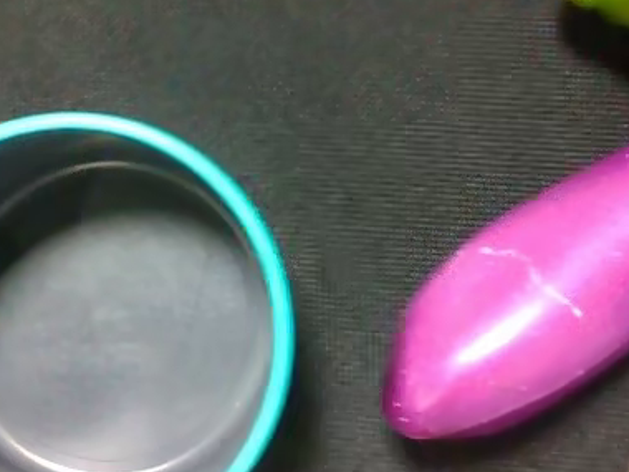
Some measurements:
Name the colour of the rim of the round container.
Turquoise.
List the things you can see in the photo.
A round, grey container with a bright rim, a shiny pink eggplant-shaped object and part of a green object are on a dark textured surface.
Find the distance between the spot at pixel 338,128 and the spot at 106,333.
9.4 centimeters
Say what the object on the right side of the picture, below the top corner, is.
It is a glossy pinkish-purple object with a tapered end, which looks like a toy eggplant.
